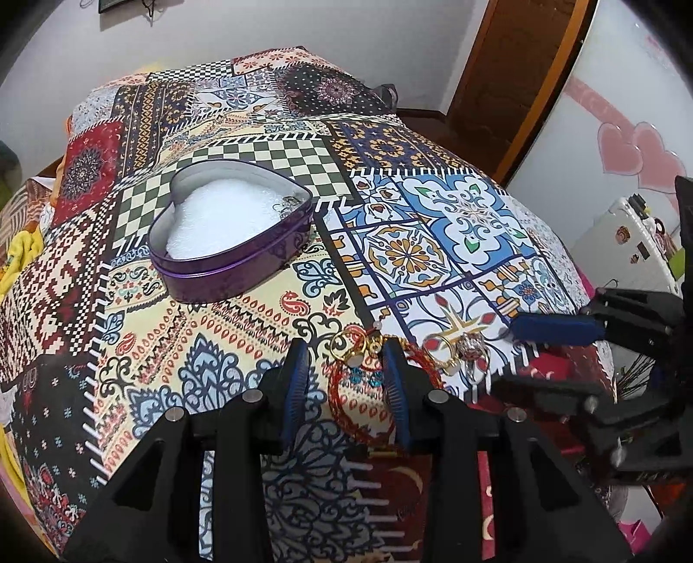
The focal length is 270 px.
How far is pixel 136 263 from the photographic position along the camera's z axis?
142mm

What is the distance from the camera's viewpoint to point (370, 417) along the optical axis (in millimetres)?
111

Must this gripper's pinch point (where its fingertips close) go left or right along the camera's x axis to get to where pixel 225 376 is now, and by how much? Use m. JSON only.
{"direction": "left", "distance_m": 0.058}

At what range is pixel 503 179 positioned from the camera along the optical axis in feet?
3.36

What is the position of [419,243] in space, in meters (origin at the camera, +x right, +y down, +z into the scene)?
(0.054, -0.027, 0.194)

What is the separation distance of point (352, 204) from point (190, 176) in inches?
5.01

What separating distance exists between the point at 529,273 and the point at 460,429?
0.540 feet

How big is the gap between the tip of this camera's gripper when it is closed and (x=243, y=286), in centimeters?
6.5

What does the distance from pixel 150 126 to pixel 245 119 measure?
0.700ft

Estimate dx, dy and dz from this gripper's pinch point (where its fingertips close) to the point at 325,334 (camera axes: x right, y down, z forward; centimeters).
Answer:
(-1.1, -0.6, 0.6)

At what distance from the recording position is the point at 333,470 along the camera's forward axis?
0.09 metres

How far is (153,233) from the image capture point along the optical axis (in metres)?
0.11

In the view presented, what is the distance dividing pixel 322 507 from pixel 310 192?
0.17 meters

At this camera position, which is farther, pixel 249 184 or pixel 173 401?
pixel 249 184

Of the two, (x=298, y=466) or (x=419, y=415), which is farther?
(x=298, y=466)

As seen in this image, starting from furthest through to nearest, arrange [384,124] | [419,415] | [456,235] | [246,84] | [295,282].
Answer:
[246,84] → [384,124] → [456,235] → [295,282] → [419,415]

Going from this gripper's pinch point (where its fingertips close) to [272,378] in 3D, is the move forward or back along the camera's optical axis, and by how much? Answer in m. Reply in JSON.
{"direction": "back", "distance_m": 0.041}

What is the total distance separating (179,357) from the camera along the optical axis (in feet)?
0.38

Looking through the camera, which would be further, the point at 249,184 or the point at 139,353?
the point at 249,184

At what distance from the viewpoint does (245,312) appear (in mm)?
134

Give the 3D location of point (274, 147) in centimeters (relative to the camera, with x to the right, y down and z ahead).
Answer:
(-7.1, -12.8, 22.9)

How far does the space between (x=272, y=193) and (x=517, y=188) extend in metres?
1.24

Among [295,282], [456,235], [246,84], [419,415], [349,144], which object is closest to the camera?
[419,415]

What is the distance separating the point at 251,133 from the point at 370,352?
244 mm

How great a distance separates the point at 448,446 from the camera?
5.5 centimetres

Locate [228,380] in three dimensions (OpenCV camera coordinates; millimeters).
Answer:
(-57, 48, 111)

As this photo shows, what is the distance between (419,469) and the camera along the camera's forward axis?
96 mm
